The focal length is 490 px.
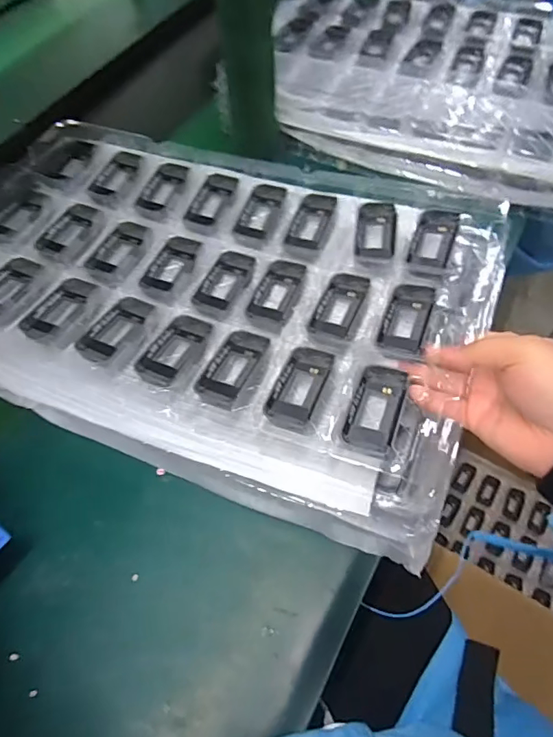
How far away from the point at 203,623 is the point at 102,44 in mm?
1056

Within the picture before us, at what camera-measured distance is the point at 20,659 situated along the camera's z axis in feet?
1.177

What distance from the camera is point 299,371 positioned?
382 mm

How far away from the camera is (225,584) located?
1.281 feet

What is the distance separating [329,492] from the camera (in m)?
0.347

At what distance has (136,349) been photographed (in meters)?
0.400

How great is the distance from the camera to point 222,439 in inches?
14.54

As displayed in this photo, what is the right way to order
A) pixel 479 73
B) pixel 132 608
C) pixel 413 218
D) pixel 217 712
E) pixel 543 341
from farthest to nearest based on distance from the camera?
pixel 479 73 > pixel 413 218 > pixel 132 608 > pixel 217 712 > pixel 543 341

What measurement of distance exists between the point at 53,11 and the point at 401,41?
72.5 cm

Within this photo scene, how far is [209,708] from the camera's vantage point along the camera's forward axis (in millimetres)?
349

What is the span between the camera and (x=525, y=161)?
0.552m

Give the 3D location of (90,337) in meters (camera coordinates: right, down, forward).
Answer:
(-0.154, -0.025, 0.406)

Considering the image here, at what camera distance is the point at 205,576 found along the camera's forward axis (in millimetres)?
395

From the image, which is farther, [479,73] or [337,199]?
[479,73]

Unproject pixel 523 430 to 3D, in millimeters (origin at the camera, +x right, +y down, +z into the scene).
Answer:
(158, 40, 308)

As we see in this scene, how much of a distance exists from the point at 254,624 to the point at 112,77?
824 mm

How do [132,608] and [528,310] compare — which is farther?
[528,310]

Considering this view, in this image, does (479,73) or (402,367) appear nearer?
(402,367)

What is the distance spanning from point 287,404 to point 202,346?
0.313ft

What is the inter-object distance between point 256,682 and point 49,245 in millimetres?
425

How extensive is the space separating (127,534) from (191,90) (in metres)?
0.776

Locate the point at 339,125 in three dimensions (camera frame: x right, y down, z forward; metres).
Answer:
(0.078, -0.300, 0.614)

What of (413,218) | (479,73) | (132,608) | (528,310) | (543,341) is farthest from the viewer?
(528,310)
